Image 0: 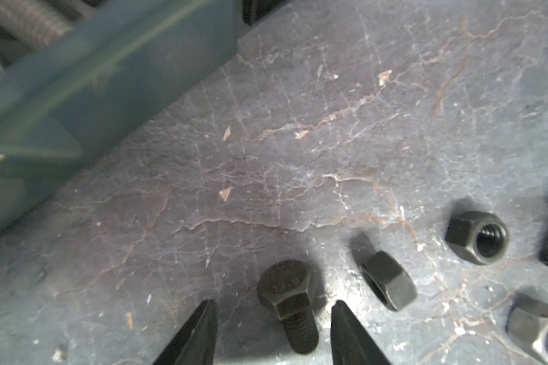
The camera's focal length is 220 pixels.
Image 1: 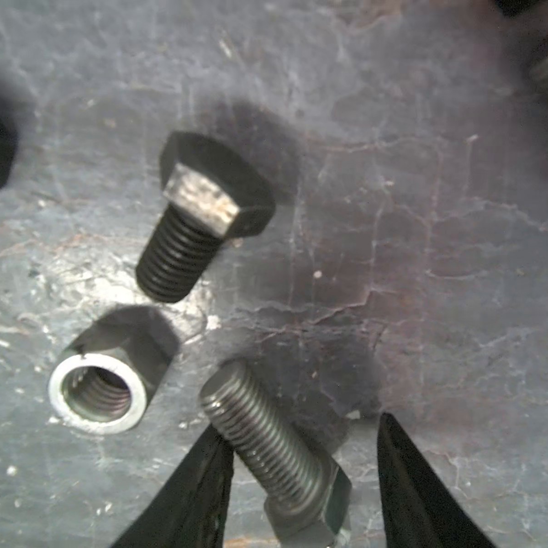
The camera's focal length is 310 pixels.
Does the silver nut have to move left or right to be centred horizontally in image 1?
right
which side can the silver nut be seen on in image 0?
right
